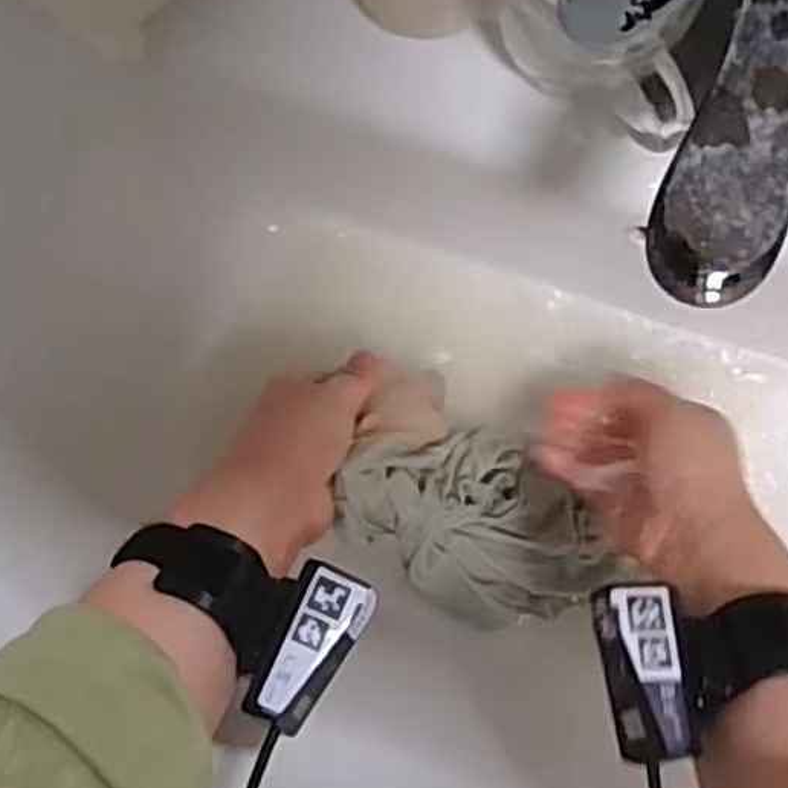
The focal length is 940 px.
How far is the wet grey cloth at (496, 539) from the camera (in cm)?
51.2
